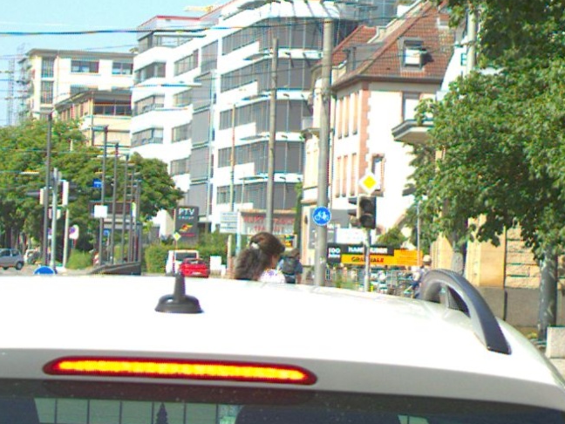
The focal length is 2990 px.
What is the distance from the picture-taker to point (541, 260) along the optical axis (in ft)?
193

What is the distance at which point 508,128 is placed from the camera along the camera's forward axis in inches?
2030

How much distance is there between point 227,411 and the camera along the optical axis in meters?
3.98

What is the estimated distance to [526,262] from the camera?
58.9 metres
